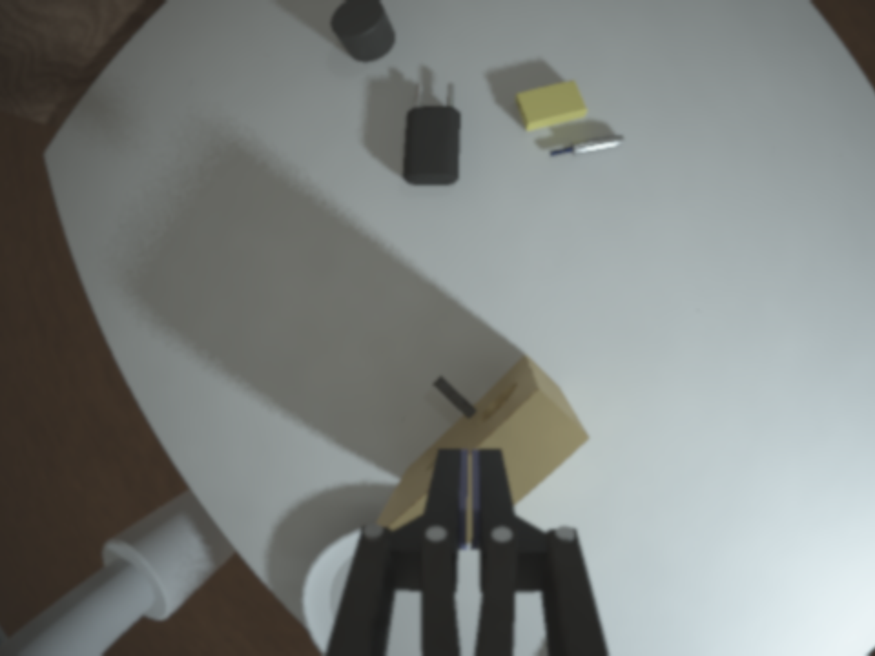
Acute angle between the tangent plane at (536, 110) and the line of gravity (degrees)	89
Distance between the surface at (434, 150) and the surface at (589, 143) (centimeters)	8.8
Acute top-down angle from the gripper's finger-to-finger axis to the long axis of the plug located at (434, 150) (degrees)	89
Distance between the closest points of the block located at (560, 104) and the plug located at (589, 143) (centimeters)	1.5
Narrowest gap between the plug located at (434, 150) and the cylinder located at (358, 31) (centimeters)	3.7
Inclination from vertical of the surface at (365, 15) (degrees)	90
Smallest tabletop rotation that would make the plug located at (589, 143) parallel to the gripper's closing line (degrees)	14
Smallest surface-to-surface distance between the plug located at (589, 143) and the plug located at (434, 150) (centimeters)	5.1
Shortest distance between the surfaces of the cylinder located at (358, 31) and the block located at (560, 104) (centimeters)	8.8
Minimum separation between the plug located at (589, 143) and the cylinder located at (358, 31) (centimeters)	12.3
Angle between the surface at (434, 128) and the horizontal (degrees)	0
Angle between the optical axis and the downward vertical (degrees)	10
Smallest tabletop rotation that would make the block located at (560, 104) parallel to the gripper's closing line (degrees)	17
